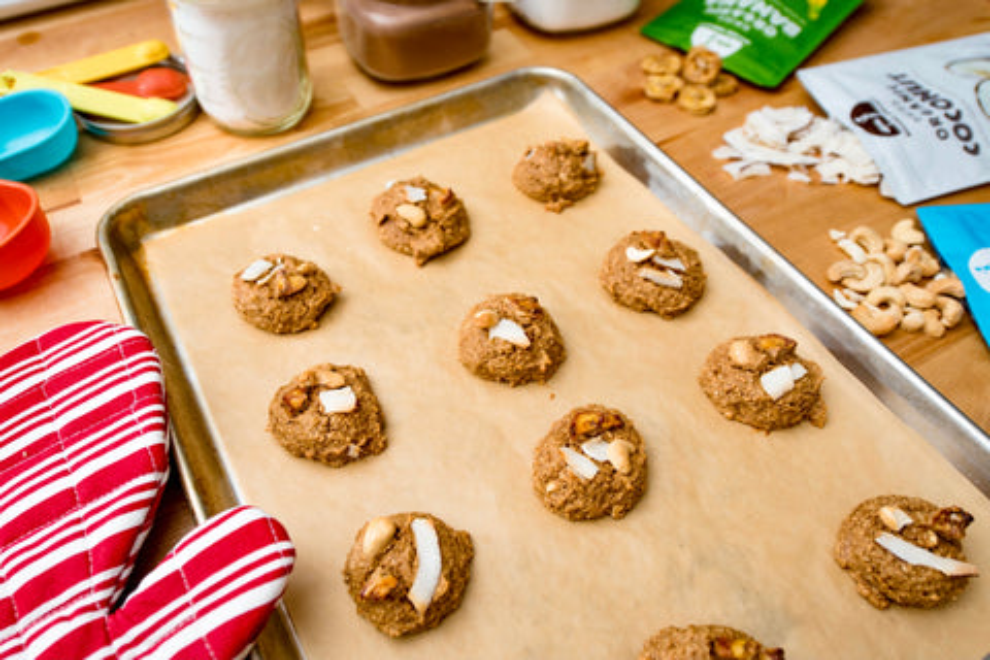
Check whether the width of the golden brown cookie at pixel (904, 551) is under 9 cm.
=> Yes
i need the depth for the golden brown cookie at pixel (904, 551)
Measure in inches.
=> 15.8 in
